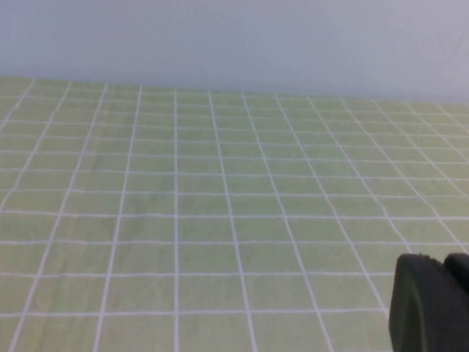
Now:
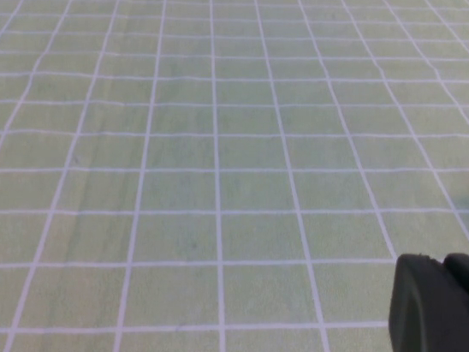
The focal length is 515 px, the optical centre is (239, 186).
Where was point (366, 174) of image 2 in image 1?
[322, 314]
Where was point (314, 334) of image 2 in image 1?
out of view
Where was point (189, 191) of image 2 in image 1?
[148, 336]
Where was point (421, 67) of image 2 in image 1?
[370, 203]
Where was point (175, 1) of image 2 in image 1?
[142, 138]
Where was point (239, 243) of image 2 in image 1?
out of view
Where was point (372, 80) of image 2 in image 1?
[325, 217]
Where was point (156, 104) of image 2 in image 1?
[119, 242]
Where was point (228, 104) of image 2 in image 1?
[189, 242]
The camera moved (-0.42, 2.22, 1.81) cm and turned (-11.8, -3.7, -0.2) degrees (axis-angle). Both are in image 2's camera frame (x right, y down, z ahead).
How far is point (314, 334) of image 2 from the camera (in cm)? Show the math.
Match in image 1: out of view, so can't triangulate
Depth by eye ~ 25.0 cm
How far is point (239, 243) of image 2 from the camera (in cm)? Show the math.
Match in image 1: out of view, so can't triangulate
Depth by eye ~ 29.3 cm
